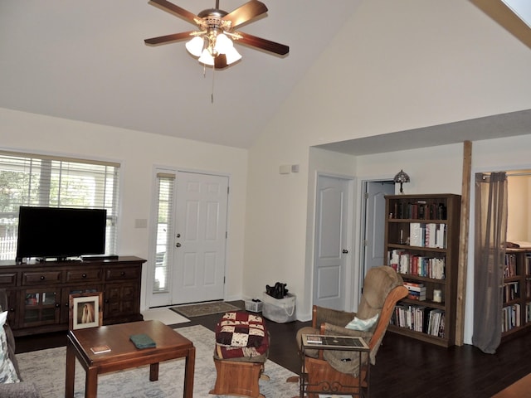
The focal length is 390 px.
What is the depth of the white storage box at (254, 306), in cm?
558.6
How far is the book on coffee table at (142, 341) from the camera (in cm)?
273.2
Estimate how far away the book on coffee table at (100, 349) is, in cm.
259.6
